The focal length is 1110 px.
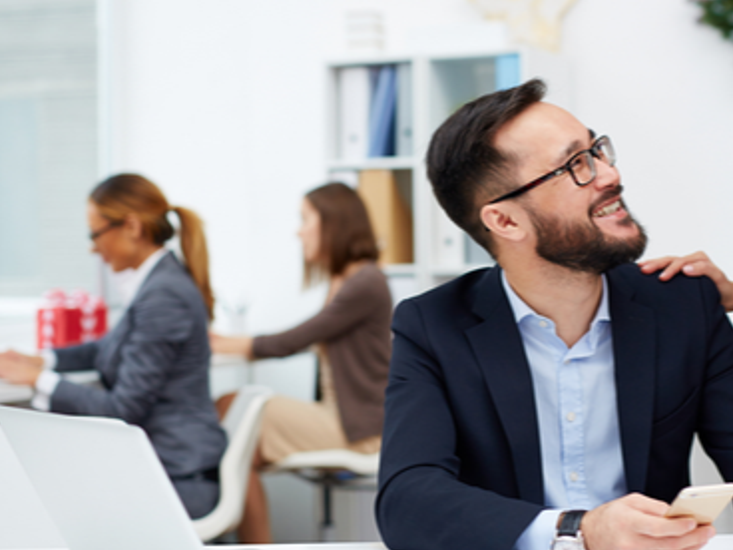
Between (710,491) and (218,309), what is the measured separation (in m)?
3.64

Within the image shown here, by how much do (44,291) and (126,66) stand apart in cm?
106

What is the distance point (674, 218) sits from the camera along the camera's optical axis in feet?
12.7

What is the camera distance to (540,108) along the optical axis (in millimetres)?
1631

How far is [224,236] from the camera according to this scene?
15.1ft

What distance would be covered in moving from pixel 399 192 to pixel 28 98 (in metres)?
1.45

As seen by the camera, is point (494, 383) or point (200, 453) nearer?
point (494, 383)

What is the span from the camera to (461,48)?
3.86m

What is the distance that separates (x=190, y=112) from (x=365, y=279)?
5.05 feet

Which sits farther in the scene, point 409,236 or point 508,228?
point 409,236

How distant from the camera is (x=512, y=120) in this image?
162 centimetres

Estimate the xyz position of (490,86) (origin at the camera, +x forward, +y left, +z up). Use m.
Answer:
(3.85, -0.43, 0.66)

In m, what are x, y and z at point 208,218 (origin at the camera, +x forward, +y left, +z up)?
(4.63, 0.65, 0.23)

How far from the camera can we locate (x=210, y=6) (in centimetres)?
464

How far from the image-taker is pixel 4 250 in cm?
420

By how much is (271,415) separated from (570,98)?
5.17 feet

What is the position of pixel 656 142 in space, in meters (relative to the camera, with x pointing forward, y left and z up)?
(3.87, -1.03, 0.47)

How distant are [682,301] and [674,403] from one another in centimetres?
16

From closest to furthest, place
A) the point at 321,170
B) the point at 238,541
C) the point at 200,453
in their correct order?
the point at 200,453 < the point at 238,541 < the point at 321,170

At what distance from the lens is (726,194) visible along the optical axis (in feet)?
12.4

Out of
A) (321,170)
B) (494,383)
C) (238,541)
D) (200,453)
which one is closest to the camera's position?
(494,383)

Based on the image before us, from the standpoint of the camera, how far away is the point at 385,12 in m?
4.34

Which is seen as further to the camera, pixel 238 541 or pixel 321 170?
pixel 321 170
